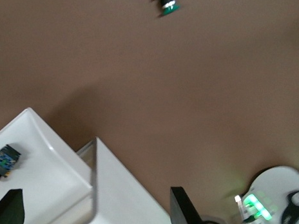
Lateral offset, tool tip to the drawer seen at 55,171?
left: 0.09 metres
